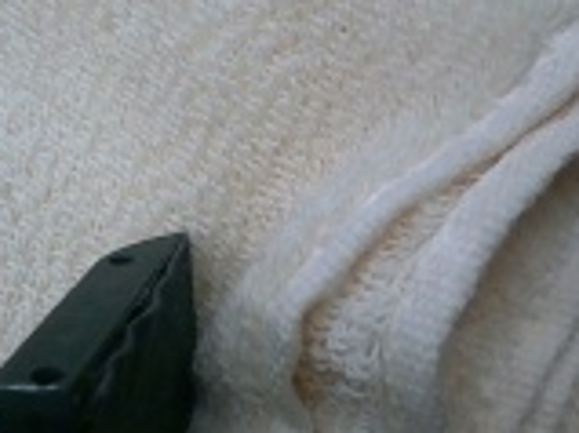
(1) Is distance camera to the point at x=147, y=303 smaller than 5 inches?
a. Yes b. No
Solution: a.
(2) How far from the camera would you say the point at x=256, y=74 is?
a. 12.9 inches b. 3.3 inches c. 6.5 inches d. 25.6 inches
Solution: b.
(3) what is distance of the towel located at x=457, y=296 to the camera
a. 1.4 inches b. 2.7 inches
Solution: b.
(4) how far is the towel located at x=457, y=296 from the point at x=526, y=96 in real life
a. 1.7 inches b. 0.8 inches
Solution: b.
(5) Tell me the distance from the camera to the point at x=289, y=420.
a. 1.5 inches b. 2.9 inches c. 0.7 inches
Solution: b.
